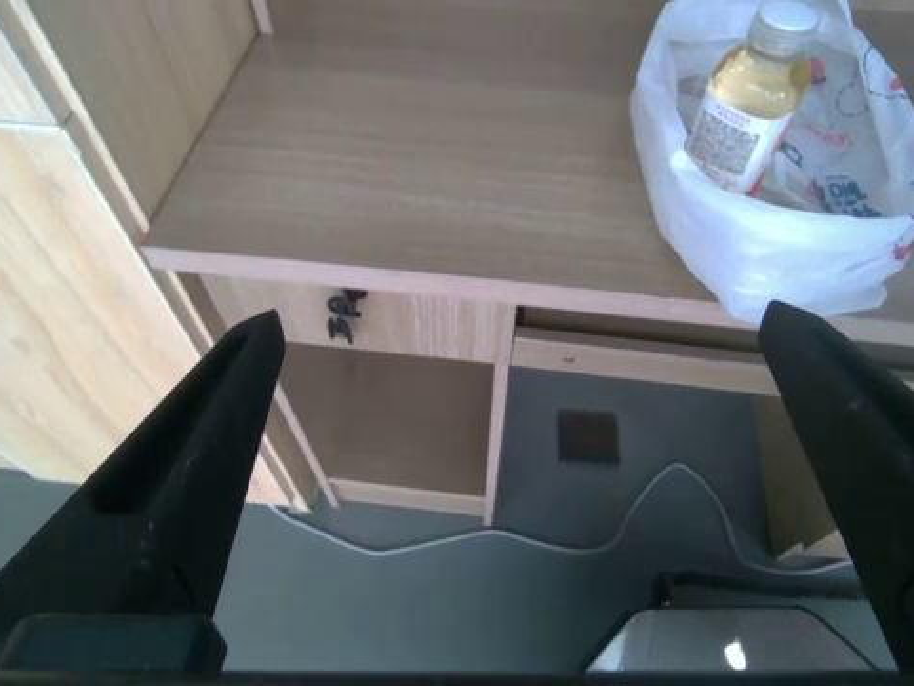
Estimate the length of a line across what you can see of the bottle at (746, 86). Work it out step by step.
Physical size ≈ 5.5 cm
Opposite edges: (717, 71), (793, 110)
Size in the image = √((793 - 717)² + (110 - 71)²) = 85 px
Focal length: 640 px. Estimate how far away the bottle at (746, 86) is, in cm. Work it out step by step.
Depth = focal length × physical size / size in the image = 640 × 5.5 / 85 = 41.4 cm
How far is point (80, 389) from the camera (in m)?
0.731
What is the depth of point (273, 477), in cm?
89.4
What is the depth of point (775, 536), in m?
1.024
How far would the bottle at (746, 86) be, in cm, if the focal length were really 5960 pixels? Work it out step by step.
Depth = focal length × physical size / size in the image = 5960 × 5.5 / 85 = 385.6 cm
